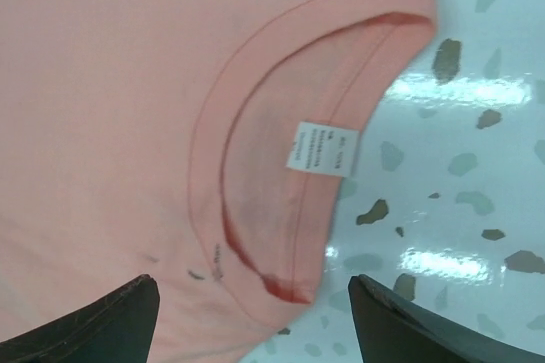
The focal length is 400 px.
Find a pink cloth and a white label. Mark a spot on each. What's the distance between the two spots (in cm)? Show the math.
Pink cloth: at (111, 128), depth ≈ 24.3 cm
White label: at (322, 148), depth ≈ 21.3 cm
Offset in the image plane ≈ 12.7 cm
Depth offset = 24.3 − 21.3 = 3.0 cm
Distance = √(offset in the image plane² + depth offset²) = √(12.7² + 3.0²) = 13.0 cm
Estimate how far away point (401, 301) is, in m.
0.111
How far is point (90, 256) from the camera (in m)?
0.273
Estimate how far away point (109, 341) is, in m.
0.099
